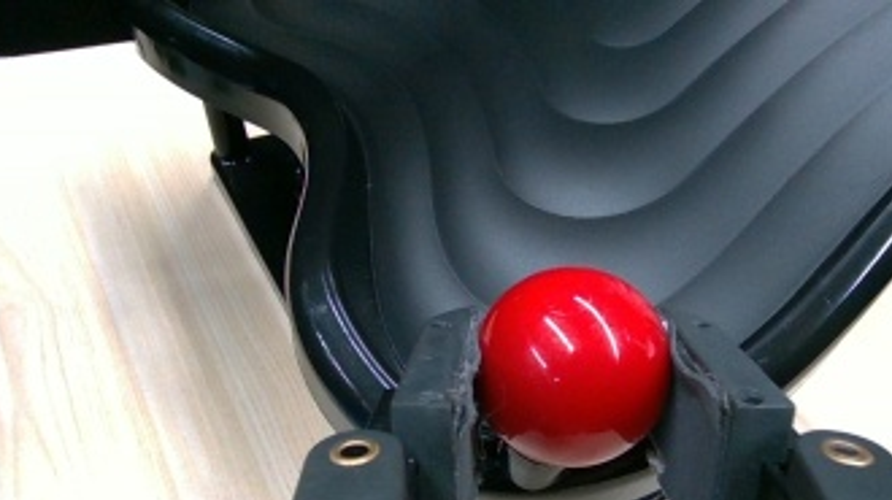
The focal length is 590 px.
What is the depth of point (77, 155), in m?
0.314
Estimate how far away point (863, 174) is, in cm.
12.9
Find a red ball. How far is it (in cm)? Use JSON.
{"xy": [574, 371], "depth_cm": 8.2}
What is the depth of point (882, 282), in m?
0.119
